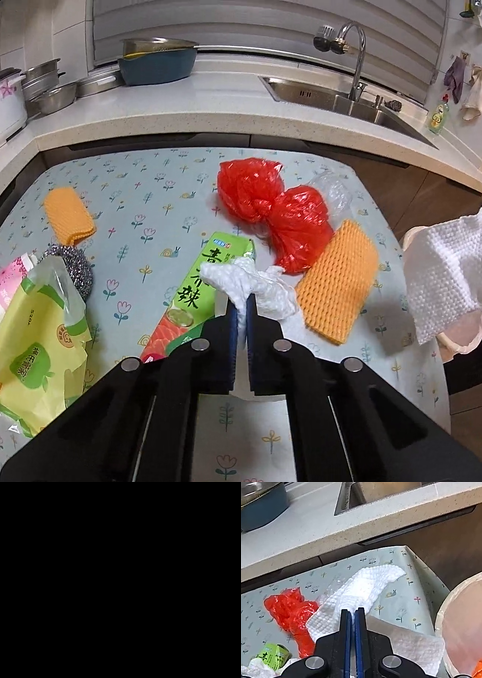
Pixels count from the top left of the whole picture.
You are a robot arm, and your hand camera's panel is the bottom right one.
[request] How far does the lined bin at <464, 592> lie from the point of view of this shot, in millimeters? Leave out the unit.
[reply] 363
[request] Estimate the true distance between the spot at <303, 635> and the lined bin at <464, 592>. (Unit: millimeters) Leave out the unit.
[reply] 263
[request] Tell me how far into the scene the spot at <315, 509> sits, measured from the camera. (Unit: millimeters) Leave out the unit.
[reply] 743
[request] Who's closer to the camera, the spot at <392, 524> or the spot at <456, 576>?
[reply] spot at <392, 524>
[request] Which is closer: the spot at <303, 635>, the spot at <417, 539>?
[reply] spot at <303, 635>
